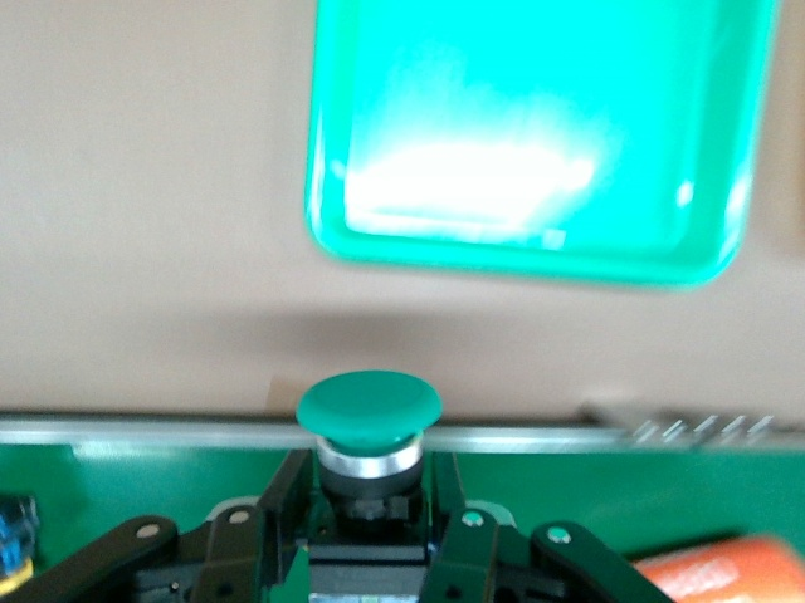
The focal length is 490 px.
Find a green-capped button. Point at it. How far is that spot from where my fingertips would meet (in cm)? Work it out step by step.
Where the fingertips would meet: at (373, 480), depth ≈ 16.4 cm
Green-capped button: at (367, 411), depth ≈ 13.4 cm
Ahead = object depth - fingertip depth = 13.4 - 16.4 = -3.0 cm
Right of the fingertips ≈ 0.0 cm
Down from the fingertips ≈ -3.0 cm
Distance = √(ahead² + right² + down²) = √((-3.0)² + 0.0² + (-3.0)²) = 4.2 cm
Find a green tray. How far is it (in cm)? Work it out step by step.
Location: (569, 138)
Edge pixels: (312, 118), (755, 144)
Apparent size = √((755 - 312)² + (144 - 118)²) = 444 px
True size ≈ 25.3 cm
Depth = focal length · true size / apparent size = 490 · 25.3 / 444 = 27.9 cm
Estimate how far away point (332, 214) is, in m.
0.29
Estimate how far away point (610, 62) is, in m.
0.29
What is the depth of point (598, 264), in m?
0.28
